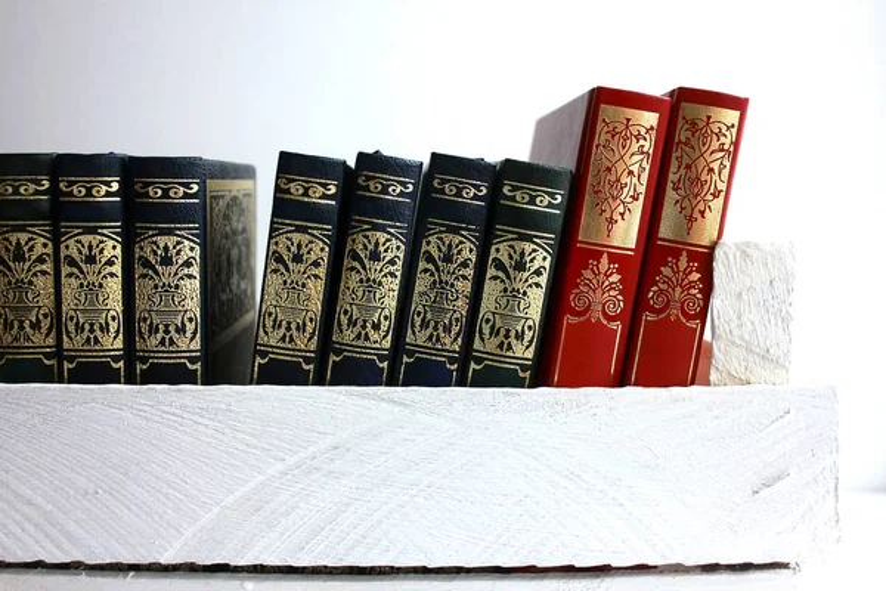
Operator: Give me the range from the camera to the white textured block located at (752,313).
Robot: Around 983 millimeters.
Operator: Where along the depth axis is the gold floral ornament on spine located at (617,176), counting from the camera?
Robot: About 975 millimeters from the camera.
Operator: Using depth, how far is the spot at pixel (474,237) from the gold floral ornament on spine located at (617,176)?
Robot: Looks like 119 millimeters.
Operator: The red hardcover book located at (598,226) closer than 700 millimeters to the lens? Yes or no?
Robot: No
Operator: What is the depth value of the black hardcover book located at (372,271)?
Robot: Its depth is about 964 millimeters.
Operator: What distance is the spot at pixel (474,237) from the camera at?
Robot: I'd estimate 970 millimeters.
